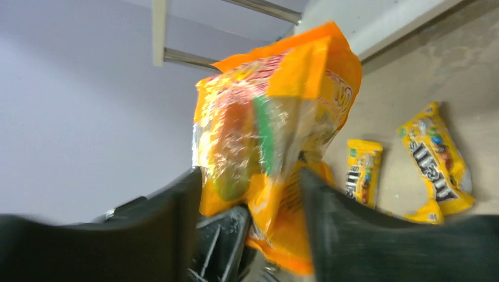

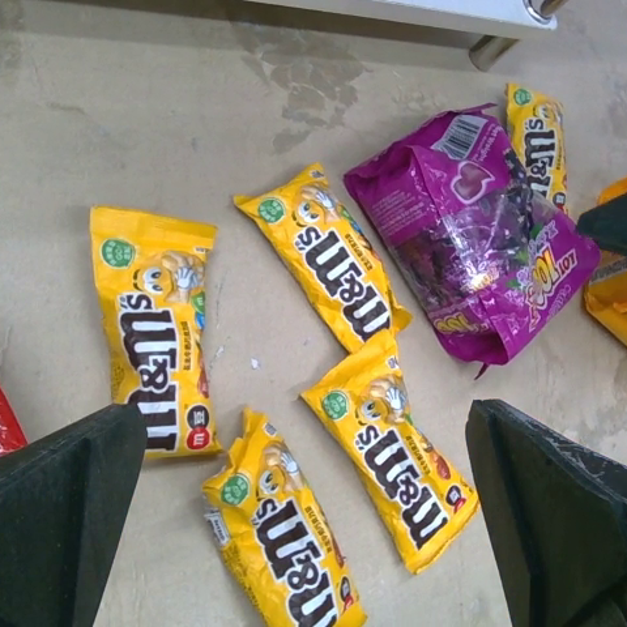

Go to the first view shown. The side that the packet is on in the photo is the right.
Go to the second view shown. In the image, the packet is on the left.
